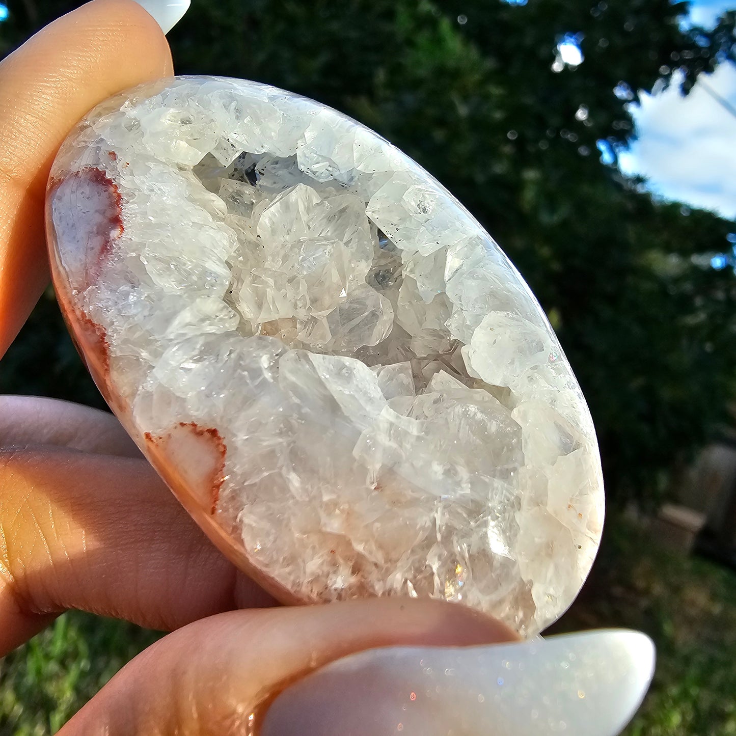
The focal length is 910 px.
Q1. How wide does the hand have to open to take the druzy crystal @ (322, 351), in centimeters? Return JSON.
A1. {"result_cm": 3.6}

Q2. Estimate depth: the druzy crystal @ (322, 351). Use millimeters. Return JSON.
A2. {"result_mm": 86}

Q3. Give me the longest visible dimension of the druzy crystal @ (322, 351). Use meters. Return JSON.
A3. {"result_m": 0.061}

